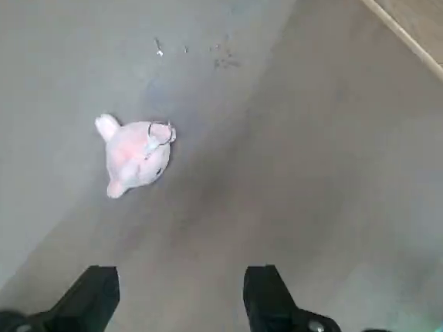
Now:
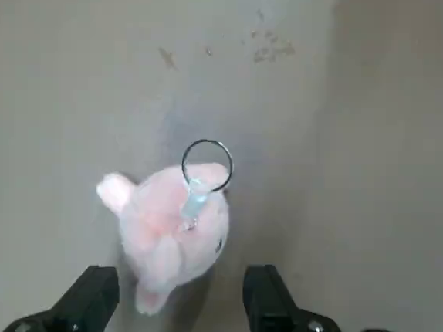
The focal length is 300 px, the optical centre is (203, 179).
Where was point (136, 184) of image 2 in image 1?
[121, 125]
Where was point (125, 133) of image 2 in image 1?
[119, 89]
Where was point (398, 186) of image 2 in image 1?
[275, 166]
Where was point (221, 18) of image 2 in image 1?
[200, 29]
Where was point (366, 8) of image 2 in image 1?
[294, 50]
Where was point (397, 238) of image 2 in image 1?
[264, 195]
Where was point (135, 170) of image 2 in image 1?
[121, 115]
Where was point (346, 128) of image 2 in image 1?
[256, 124]
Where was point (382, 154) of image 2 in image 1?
[272, 145]
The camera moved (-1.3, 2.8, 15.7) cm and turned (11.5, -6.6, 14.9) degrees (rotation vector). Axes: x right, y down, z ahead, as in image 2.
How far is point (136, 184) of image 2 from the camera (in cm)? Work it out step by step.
In image 1: (121, 125)
Lens distortion: small
Corrected for the turn = (121, 125) rotated by (-11.5, 6.6, -14.9) degrees = (154, 203)
Shift in y = 203 - 184 = 19 px
Pixels from centre = 203 - 179 = 24 px
Depth = (focal length · move down - pixels from centre · move ahead) / shift = (300 · 2.8 - 24 · 15.7) / 19 = (840 - 376.8) / 19 = 463.2 / 19 = 24.4 cm
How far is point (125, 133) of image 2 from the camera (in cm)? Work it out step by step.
In image 1: (119, 89)
Lens distortion: small
Corrected for the turn = (119, 89) rotated by (-11.5, 6.6, -14.9) degrees = (146, 171)
Shift in y = 171 - 133 = 38 px
Pixels from centre = 171 - 179 = -8 px
Depth = (focal length · move down - pixels from centre · move ahead) / shift = (300 · 2.8 - (-8) · 15.7) / 38 = (840 - (-125.6)) / 38 = 965.6 / 38 = 25.4 cm
